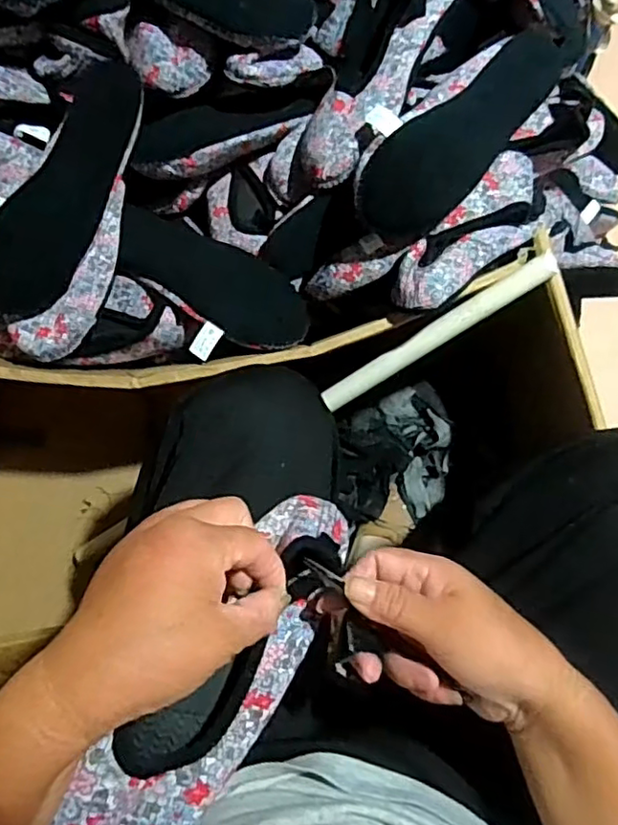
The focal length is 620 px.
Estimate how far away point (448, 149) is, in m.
0.588
